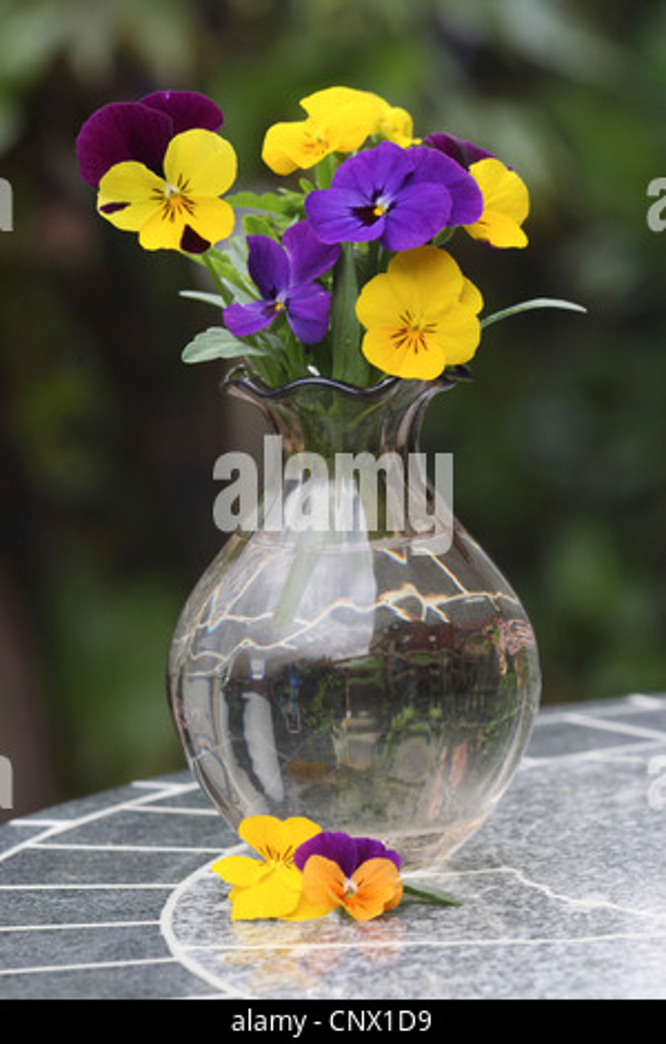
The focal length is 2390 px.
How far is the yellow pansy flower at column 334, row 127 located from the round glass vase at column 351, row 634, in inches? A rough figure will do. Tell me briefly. Roughly 5 inches in a straight line.
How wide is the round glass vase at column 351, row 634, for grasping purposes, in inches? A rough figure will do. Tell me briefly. Around 3 inches across.
